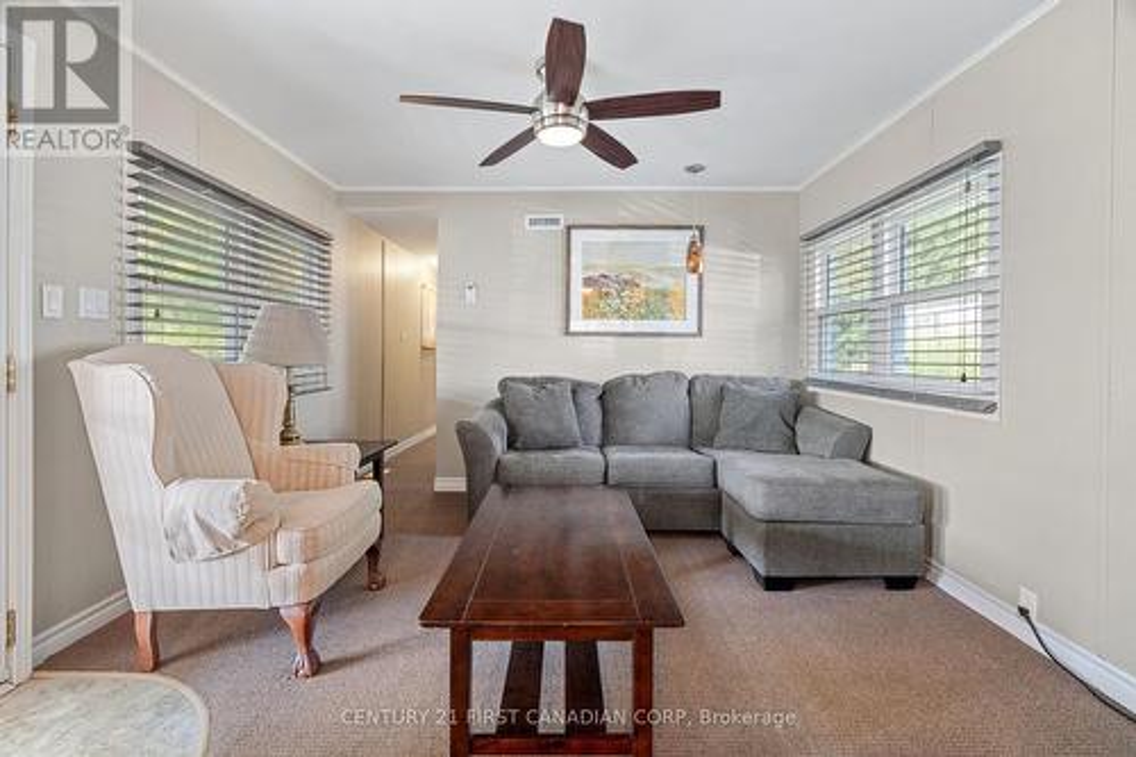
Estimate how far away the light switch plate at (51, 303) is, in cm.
199.1
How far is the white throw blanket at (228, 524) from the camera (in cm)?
176.9
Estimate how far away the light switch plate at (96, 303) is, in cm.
218.2
